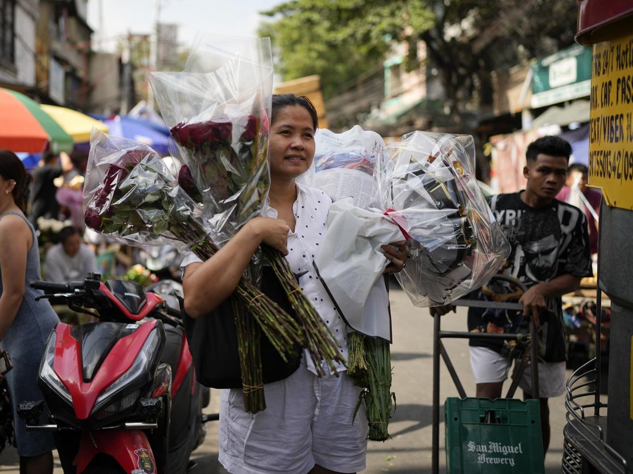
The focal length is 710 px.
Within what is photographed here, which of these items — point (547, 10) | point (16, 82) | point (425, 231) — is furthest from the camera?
point (16, 82)

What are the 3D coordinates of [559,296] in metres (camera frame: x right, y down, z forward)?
(1.44, 0.35, 4.21)

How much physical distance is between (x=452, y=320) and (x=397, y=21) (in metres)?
12.8

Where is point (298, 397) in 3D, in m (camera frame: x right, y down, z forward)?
(-0.07, 0.58, 2.55)

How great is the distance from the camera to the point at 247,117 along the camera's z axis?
230 centimetres

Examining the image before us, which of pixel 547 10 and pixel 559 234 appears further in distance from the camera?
pixel 547 10

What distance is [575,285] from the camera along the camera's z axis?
161 inches

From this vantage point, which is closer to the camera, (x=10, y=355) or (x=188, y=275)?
(x=188, y=275)

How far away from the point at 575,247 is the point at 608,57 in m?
1.97

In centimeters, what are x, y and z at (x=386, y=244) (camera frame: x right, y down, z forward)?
(26, 3, 261)

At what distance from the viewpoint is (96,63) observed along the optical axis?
3771 centimetres

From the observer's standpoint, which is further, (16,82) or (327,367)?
(16,82)

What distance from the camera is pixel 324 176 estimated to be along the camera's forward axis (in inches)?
110

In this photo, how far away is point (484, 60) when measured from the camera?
75.2 feet

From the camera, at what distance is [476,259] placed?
288 centimetres

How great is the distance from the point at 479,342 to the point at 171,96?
257cm

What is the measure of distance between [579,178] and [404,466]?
17.4 ft

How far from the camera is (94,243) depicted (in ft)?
33.8

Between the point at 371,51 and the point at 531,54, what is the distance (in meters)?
4.85

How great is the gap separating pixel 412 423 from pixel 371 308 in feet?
11.2

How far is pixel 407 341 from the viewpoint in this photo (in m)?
8.78

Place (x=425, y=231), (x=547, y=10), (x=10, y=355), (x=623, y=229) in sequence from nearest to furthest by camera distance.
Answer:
(x=623, y=229)
(x=425, y=231)
(x=10, y=355)
(x=547, y=10)

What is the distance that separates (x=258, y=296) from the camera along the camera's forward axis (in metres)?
2.40
